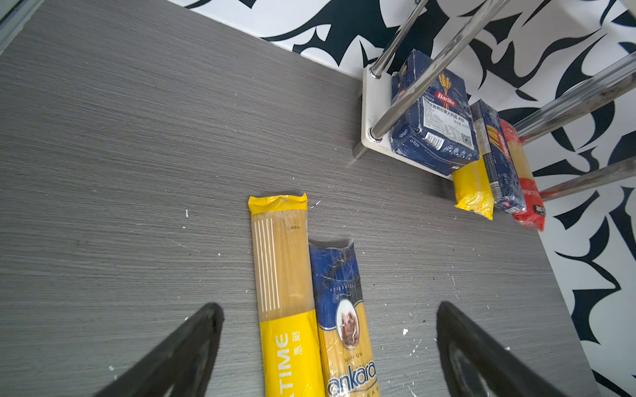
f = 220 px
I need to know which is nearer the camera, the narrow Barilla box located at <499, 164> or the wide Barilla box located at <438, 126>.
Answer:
the wide Barilla box
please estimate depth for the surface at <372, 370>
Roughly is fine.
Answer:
approximately 297 mm
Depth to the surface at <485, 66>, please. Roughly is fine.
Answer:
approximately 580 mm
